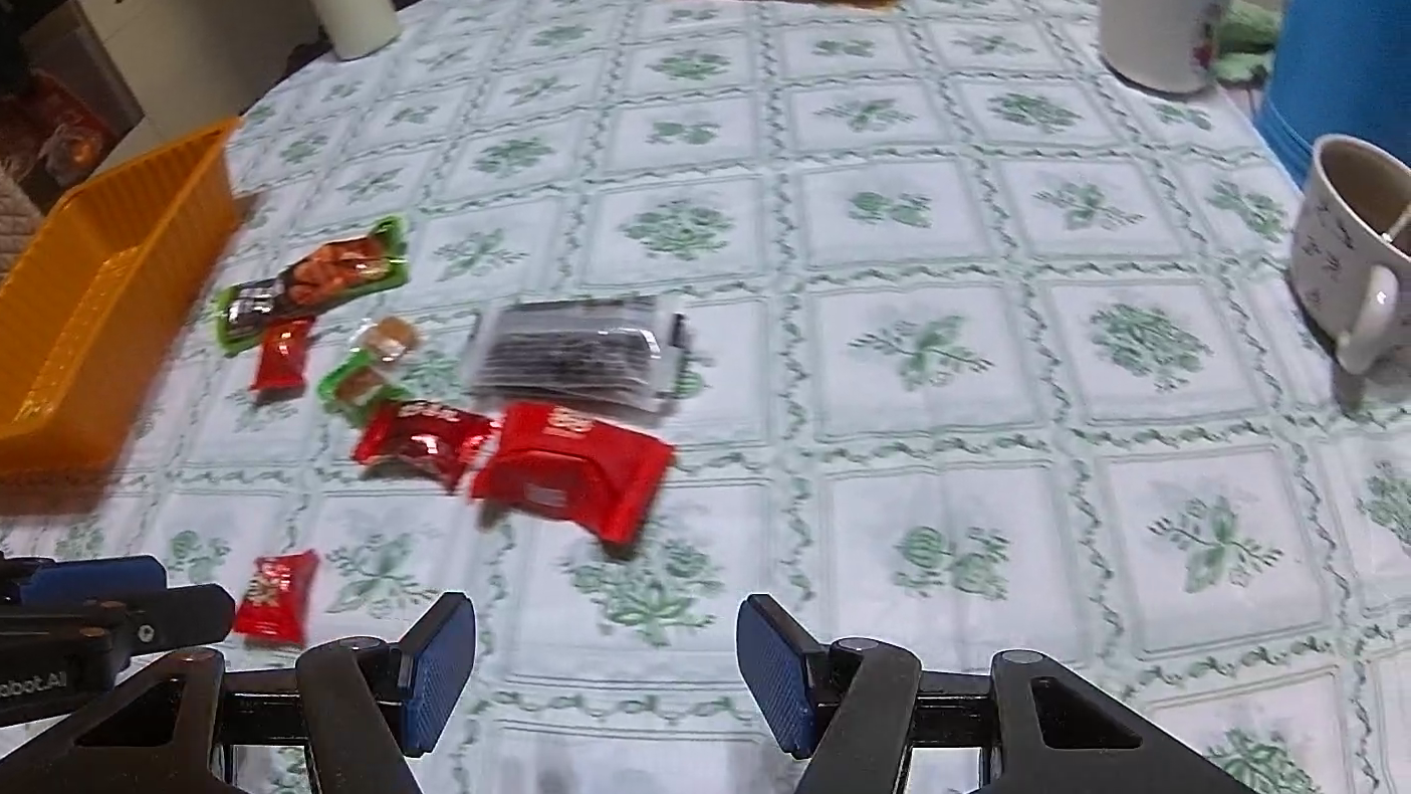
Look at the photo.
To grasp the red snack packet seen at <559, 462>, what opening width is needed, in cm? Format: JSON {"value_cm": 4}
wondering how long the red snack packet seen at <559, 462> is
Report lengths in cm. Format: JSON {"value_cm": 6}
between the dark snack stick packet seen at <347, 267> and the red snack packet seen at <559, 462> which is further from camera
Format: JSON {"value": "dark snack stick packet"}
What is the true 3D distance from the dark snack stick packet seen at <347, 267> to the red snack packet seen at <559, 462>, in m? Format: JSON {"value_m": 0.19}
